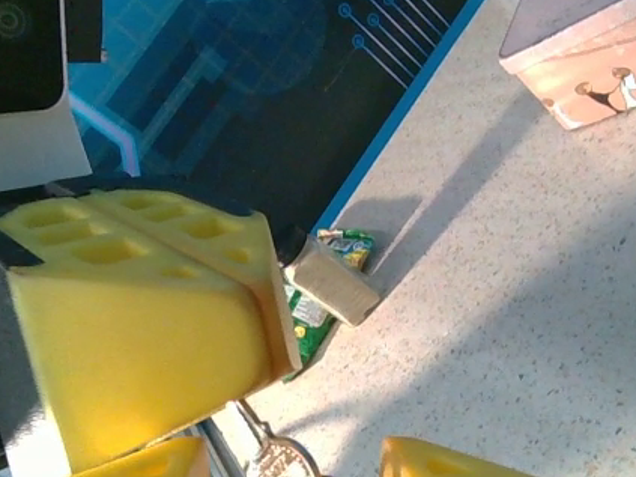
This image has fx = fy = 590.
Depth to the metal key at column 286, row 458, please. Reply in plain English.
Answer: The camera sees the metal key at column 286, row 458 at a depth of 3.6 inches.
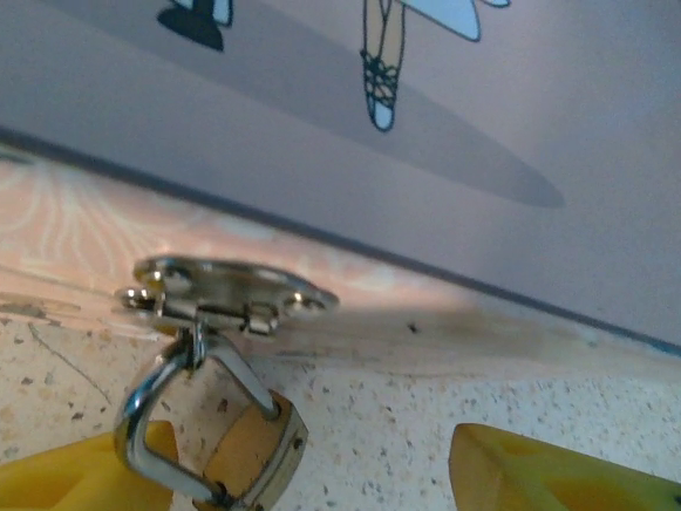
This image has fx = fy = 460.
Depth to the padlock at column 238, row 451, please. Reply in plain English.
Answer: The camera sees the padlock at column 238, row 451 at a depth of 4.0 inches.
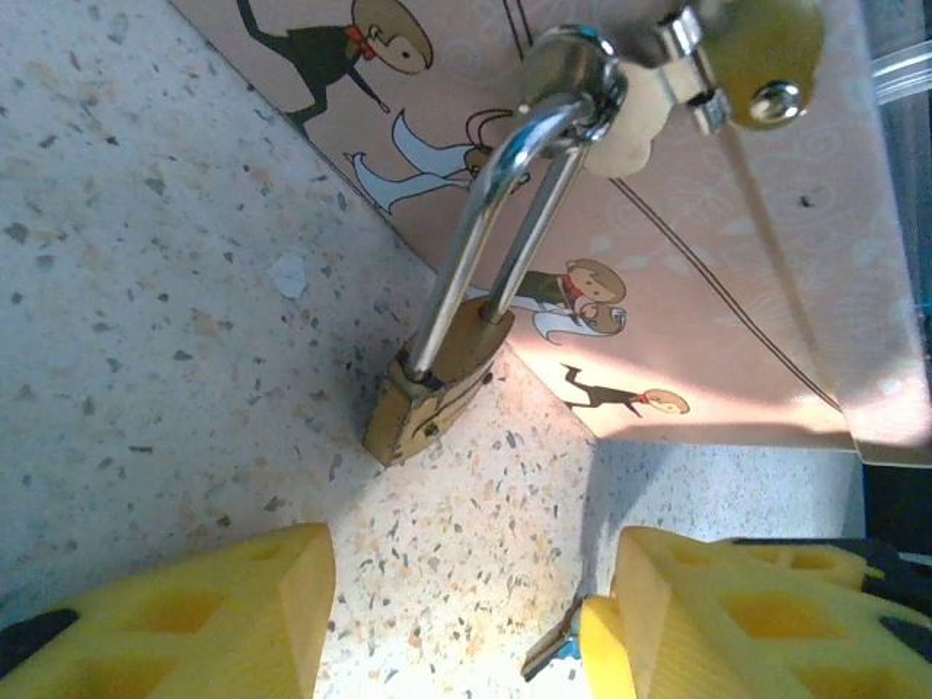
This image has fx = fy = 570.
Depth to the padlock at column 434, row 391, please. Reply in plain English.
Answer: The camera sees the padlock at column 434, row 391 at a depth of 3.7 inches.
